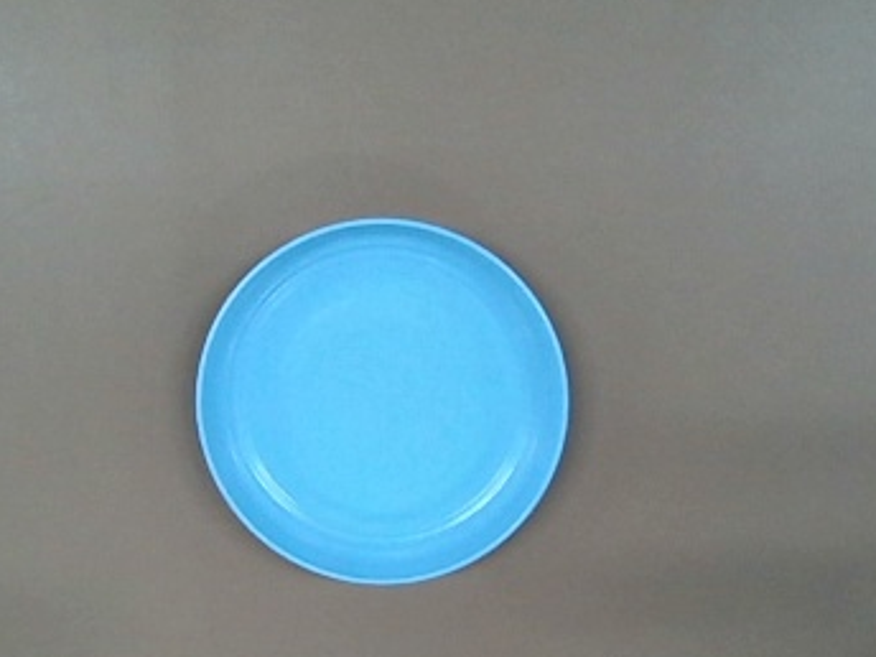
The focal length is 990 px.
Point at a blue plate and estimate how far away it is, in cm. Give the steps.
Position in the image: (385, 378)
Endpoints: (197, 402), (566, 402)
Span in pixels = 566 - 197 = 369 px
True span ~ 19.7 cm
Depth = focal length * true span / span in pixels = 990 * 19.7 / 369 = 52.9 cm
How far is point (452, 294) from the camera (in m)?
0.526
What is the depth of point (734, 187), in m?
0.516
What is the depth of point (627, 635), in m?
0.570
